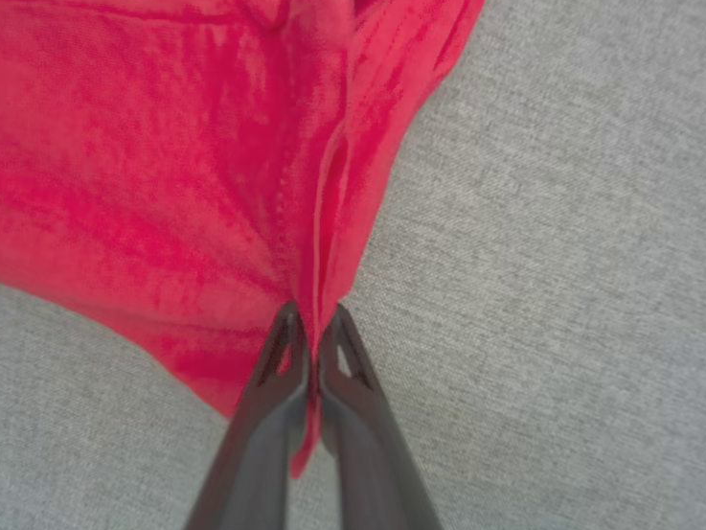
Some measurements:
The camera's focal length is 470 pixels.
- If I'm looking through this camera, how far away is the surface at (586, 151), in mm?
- 141 mm from the camera.
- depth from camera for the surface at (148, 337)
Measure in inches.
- The camera is 5.2 in from the surface at (148, 337).
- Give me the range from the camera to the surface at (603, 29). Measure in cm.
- Roughly 14.1 cm.
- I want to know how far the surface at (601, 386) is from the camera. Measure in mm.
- It's 144 mm away.
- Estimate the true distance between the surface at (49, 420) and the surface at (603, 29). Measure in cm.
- It's about 20.3 cm.
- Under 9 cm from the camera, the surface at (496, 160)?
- No
